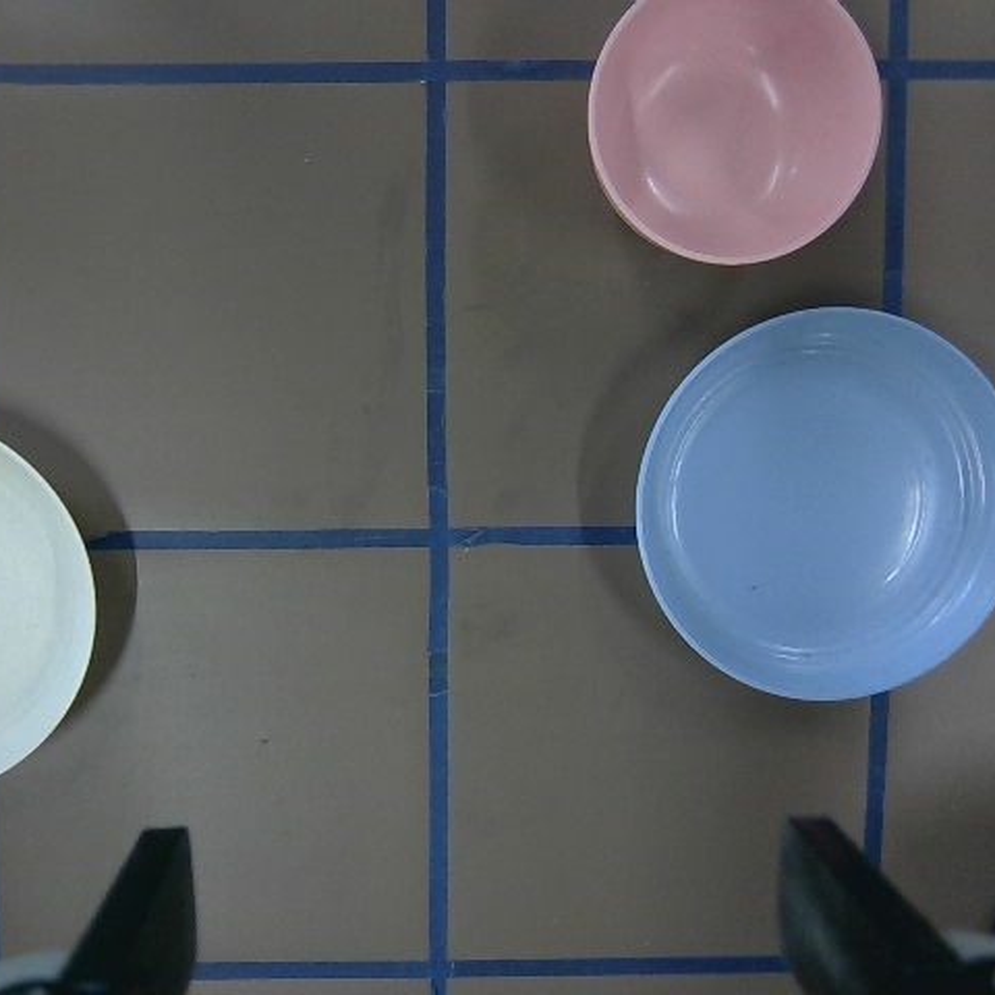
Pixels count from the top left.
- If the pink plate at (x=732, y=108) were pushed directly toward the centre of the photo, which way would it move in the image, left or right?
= left
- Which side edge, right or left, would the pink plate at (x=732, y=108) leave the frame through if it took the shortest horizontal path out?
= right
